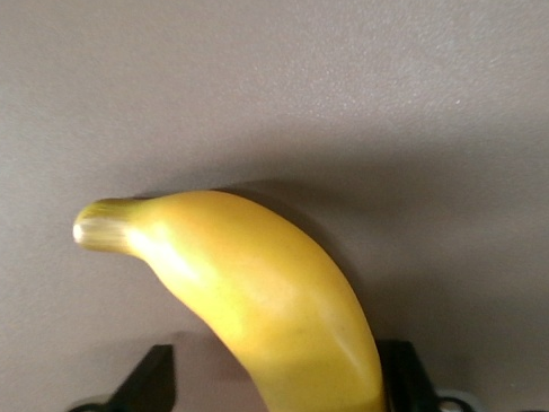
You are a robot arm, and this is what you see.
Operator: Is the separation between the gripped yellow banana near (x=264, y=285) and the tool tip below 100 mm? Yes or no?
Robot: Yes
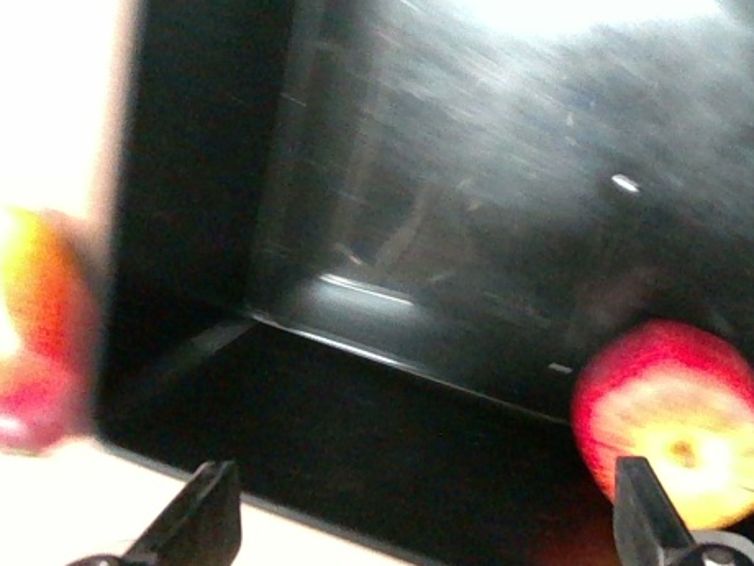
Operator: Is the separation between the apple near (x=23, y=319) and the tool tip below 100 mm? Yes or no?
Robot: No
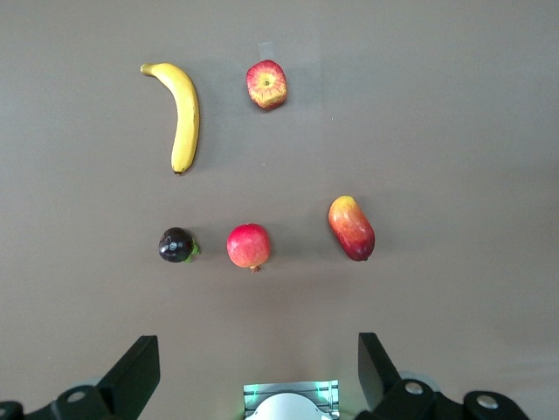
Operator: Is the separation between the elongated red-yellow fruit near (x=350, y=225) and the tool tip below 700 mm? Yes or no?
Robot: Yes
